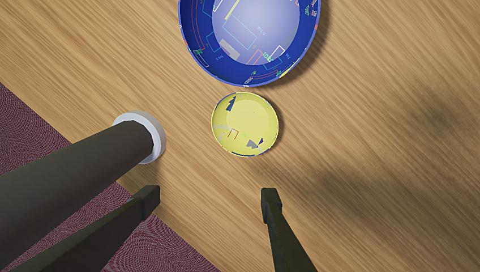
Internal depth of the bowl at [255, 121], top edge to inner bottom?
0.9 inches.
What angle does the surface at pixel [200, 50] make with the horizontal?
79°.
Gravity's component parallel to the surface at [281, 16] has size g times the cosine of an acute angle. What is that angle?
90°.
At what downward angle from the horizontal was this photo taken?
65°.
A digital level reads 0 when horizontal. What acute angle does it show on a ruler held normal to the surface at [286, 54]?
28°.
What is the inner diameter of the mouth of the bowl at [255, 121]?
3.6 inches.
